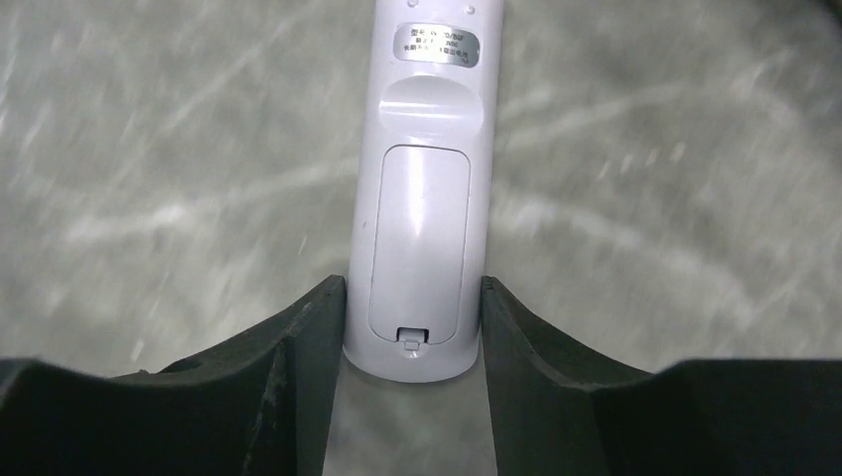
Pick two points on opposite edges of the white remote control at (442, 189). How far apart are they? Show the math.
Physical span ≈ 4.3 cm
Edge pixels: (357, 183), (489, 193)
Span in the image = √((489 - 357)² + (193 - 183)²) = 132 px
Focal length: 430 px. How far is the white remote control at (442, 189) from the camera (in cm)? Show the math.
Depth = focal length × physical span / span in the image = 430 × 4.3 / 132 = 14.0 cm
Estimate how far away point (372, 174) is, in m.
0.139
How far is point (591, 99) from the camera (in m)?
0.161
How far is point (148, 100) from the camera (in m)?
0.155
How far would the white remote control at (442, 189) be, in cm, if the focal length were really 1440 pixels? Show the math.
Depth = focal length × physical span / span in the image = 1440 × 4.3 / 132 = 46.9 cm
